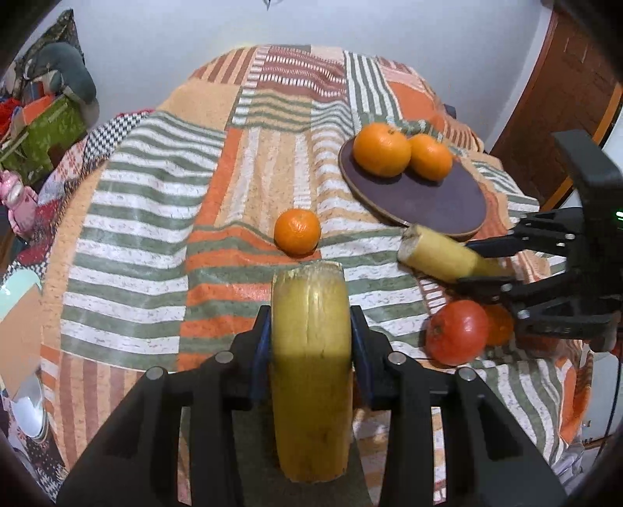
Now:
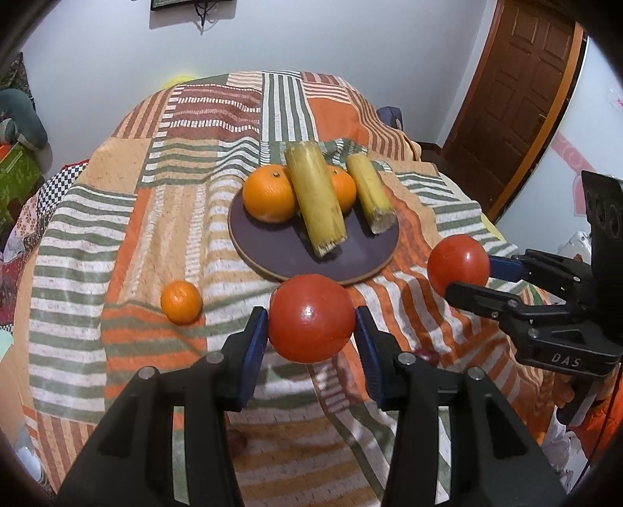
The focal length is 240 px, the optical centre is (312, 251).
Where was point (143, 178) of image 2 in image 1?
[233, 119]
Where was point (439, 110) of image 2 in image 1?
[490, 115]
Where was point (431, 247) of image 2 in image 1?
[505, 227]
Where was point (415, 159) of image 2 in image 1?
[481, 153]
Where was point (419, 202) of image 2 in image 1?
[493, 187]
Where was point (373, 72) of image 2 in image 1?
[432, 68]
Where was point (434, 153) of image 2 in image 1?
hidden
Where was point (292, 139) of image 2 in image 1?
[379, 112]
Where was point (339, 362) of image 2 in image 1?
hidden
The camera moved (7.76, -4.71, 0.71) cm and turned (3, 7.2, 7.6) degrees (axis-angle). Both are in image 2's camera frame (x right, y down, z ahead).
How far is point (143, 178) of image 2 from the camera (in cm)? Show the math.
Match in image 1: (233, 119)
Lens distortion: too large to triangulate
Estimated depth ~ 27.8 cm
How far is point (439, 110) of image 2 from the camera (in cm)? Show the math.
Match in image 1: (490, 115)
Lens distortion: too large to triangulate
Estimated depth ~ 161.9 cm
